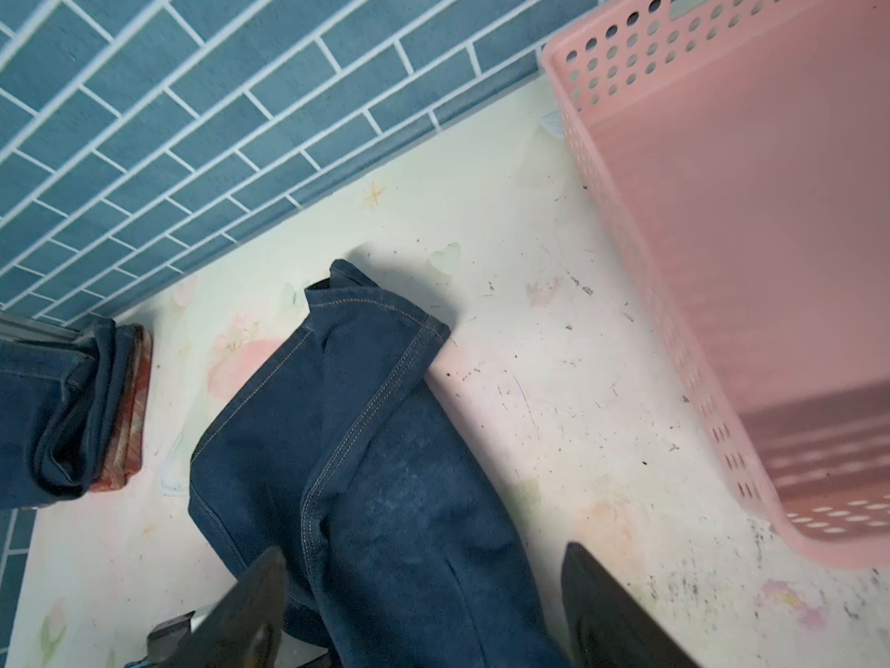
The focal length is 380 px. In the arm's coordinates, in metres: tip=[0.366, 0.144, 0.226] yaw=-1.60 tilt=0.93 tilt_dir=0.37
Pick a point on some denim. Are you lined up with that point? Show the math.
Denim: pixel (336, 469)
Where the gripper would land if it went straight down: (548, 523)
Error right in the image ≈ -0.169 m
Error up in the image ≈ 0.039 m
Image right, in the arm's axes = (cos(yaw), sin(yaw)) = (cos(-1.60), sin(-1.60)) = (-0.029, -1.000)
Image up, in the arm's axes = (-sin(yaw), cos(yaw)) = (1.000, -0.029)
Move = error right · image right + error up · image up = -0.169 · (-0.029, -1.000) + 0.039 · (1.000, -0.029) = (0.044, 0.168) m
Target = tip + move = (0.366, 0.144) + (0.044, 0.168) = (0.410, 0.312) m
Distance to move = √(0.044² + 0.168²) = 0.174 m
Lined up (within 0.02 m)? 0.174 ≥ 0.02, so no
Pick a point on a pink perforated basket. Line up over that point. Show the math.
Pink perforated basket: pixel (755, 119)
Where the gripper would land if it went straight down: (548, 523)
Error right in the image ≈ 0.185 m
Error up in the image ≈ 0.266 m
Image right, in the arm's axes = (cos(yaw), sin(yaw)) = (cos(-1.60), sin(-1.60)) = (-0.029, -1.000)
Image up, in the arm's axes = (-sin(yaw), cos(yaw)) = (1.000, -0.029)
Move = error right · image right + error up · image up = 0.185 · (-0.029, -1.000) + 0.266 · (1.000, -0.029) = (0.261, -0.193) m
Target = tip + move = (0.366, 0.144) + (0.261, -0.193) = (0.627, -0.049) m
Distance to move = √(0.261² + (-0.193)²) = 0.325 m
Already lined up (within 0.02 m)? 0.325 ≥ 0.02, so no
